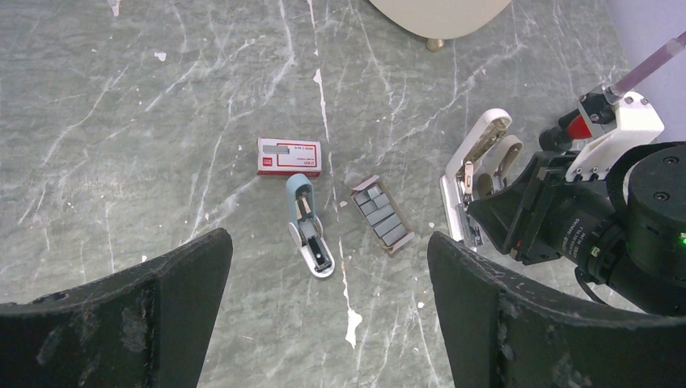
Judging from the image, how far is the surface at (x=391, y=40) from the surface at (x=254, y=57)? 19.5 centimetres
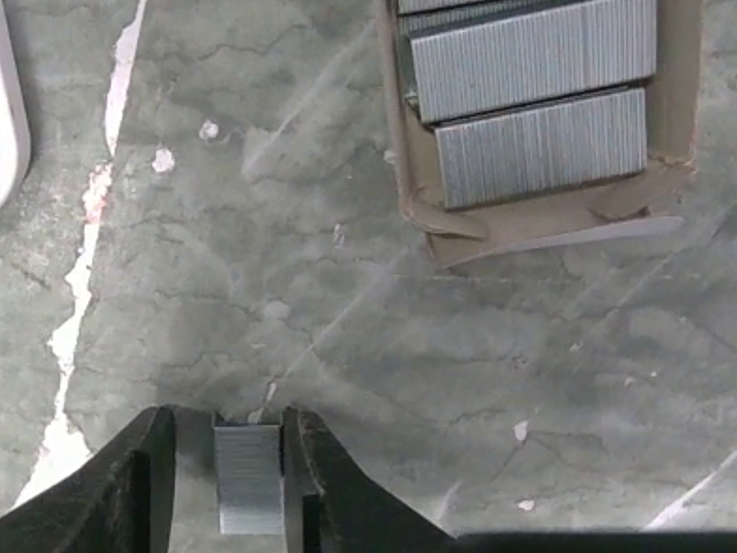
Judging from the image, how far is the surface at (x=448, y=183) from the surface at (x=344, y=459)? 4.5 centimetres
